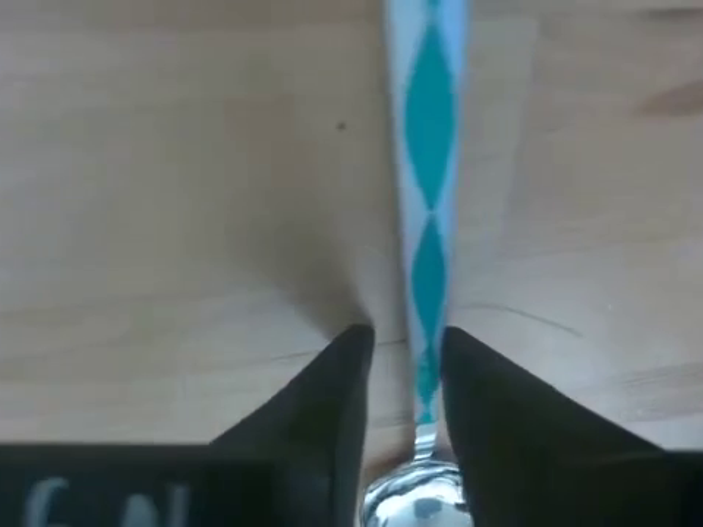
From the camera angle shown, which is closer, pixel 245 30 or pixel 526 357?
pixel 245 30

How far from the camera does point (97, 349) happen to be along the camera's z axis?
93 mm

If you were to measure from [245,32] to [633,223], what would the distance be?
0.088m

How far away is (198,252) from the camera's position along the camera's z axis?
87 millimetres

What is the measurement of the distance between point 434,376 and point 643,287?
5.6 centimetres

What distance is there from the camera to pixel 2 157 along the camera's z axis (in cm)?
7.3

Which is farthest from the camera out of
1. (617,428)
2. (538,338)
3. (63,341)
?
(538,338)

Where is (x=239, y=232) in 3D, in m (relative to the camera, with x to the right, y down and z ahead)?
(-0.020, -0.006, 0.086)

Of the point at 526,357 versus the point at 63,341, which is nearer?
the point at 63,341

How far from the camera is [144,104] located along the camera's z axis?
2.88 inches

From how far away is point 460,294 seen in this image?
0.106m

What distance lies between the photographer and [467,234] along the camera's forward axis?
0.098 metres

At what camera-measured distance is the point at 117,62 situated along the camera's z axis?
0.228ft

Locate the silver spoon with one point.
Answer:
[425, 220]

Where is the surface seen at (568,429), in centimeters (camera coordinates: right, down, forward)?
(2.8, 2.1, 6.0)

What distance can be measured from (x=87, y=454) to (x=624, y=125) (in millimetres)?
98

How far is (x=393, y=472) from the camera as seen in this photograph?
13.3cm

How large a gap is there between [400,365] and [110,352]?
0.063 m
